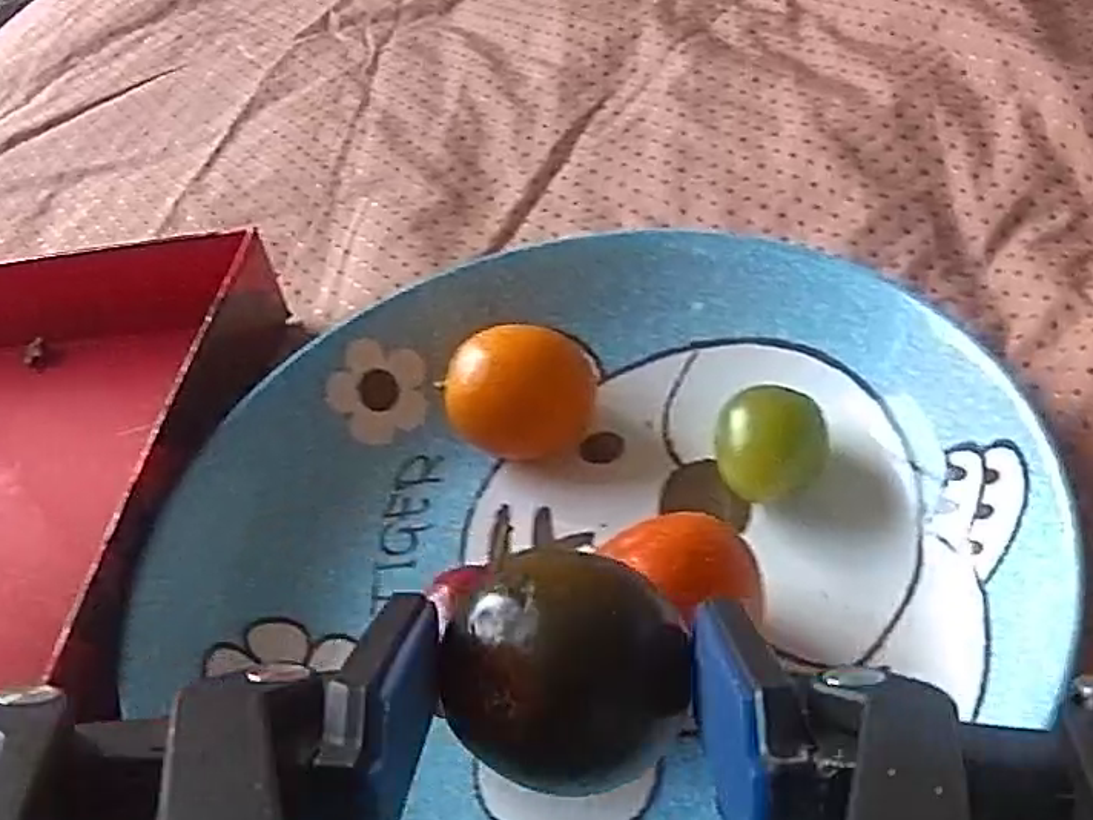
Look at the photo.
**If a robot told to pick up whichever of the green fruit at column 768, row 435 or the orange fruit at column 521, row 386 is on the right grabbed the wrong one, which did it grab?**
the orange fruit

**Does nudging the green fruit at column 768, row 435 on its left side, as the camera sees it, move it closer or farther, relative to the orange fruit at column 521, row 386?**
farther

